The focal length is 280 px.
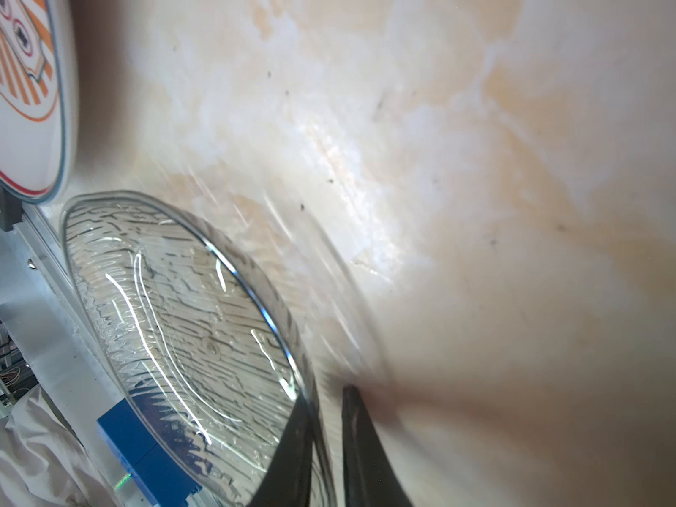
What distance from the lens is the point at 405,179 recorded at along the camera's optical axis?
2.41 inches

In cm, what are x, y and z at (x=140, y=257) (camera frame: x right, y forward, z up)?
(-9.1, 12.7, -0.2)

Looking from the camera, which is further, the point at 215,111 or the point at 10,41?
the point at 10,41

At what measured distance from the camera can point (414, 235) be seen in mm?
65

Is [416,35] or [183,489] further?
[183,489]

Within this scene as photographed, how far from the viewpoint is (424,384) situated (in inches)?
3.20

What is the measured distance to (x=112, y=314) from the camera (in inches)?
6.24

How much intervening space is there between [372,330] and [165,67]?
0.10 metres

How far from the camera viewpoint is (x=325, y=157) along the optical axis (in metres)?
0.07

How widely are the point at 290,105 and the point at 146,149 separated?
0.07 m

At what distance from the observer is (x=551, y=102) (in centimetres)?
4.6

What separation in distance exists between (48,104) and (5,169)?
54 mm

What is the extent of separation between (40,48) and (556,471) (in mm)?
207

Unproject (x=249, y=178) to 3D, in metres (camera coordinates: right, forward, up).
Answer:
(-0.026, 0.083, 0.021)

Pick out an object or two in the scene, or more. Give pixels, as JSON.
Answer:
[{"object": "glass plate", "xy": [181, 316]}]

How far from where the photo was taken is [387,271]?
73 millimetres

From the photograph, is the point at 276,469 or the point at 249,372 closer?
the point at 276,469

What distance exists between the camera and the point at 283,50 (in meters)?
0.06
